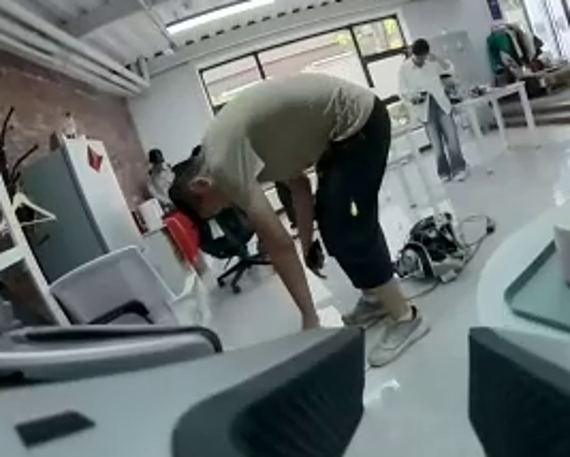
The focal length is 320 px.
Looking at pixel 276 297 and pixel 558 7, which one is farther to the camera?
pixel 558 7

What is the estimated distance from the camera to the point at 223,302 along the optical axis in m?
2.77

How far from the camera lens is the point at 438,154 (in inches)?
113.95

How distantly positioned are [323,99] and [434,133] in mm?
2239

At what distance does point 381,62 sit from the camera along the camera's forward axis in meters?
4.12

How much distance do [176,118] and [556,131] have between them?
197.14 inches

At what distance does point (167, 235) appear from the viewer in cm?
307.7

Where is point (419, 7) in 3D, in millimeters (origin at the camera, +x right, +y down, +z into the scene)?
(1808, -3326, 3818)

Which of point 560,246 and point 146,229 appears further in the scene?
point 146,229

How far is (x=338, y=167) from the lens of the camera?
1.17 meters

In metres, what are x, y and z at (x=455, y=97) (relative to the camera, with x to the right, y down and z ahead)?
(1.574, -1.252, 2.588)

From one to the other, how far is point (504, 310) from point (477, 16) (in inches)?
217.05

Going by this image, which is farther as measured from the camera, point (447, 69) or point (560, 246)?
point (447, 69)

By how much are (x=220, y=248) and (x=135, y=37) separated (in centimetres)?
274.5

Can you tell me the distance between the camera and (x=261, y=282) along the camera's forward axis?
281.2 centimetres

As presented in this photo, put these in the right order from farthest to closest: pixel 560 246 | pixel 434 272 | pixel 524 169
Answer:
pixel 524 169, pixel 434 272, pixel 560 246

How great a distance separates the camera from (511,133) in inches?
130.81

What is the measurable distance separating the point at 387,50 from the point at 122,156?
381.2 cm

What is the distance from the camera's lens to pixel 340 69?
423.2 centimetres

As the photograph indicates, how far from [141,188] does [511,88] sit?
14.700ft

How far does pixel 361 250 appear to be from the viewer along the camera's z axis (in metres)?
1.26

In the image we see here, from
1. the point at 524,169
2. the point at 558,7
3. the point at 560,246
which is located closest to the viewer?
the point at 560,246

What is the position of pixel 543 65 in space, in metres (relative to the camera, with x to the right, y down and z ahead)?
(3.796, -2.472, 3.385)
